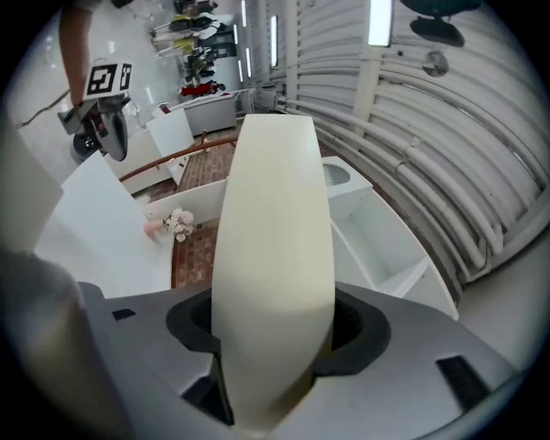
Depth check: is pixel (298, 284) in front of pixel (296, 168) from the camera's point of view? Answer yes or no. yes
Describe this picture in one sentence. A fisheye view from a gripper shows a large pale finger in front of white furniture, a brick-patterned surface and a wall lined with pipes, with another gripper held at the upper left.
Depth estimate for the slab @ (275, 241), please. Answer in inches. 3.1
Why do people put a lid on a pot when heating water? A lid keeps the heat in, so the water boils sooner.
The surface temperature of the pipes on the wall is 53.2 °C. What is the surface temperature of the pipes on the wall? The surface temperature of the pipes is 53.2 °C.
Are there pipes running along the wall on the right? Yes, there are.
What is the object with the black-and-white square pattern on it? It looks like another hand-held gripper with a marker tag on it.
